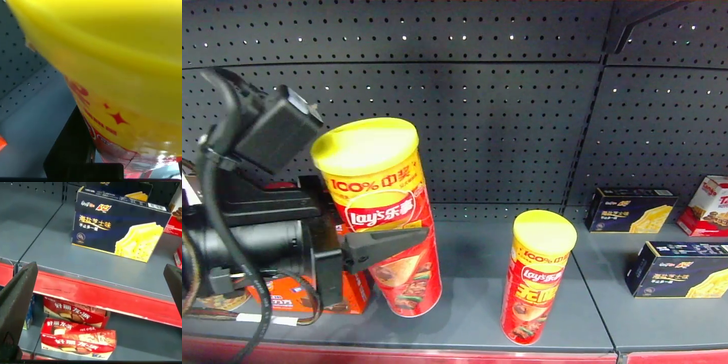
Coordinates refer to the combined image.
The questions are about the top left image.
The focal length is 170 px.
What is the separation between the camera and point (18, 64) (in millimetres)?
393

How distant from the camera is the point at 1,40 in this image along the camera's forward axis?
34.4cm

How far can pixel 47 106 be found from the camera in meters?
0.426

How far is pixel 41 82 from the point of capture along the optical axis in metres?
0.460

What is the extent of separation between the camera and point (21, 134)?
39.7cm

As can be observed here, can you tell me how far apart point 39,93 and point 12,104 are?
64mm

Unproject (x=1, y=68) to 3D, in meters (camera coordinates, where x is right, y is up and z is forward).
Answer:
(-0.180, 0.046, 0.371)

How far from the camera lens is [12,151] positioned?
375 millimetres

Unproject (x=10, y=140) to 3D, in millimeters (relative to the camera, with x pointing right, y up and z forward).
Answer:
(-174, -109, 394)

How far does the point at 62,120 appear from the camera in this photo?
0.396 m

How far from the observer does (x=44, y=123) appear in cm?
40.2

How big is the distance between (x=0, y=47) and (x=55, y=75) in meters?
0.156
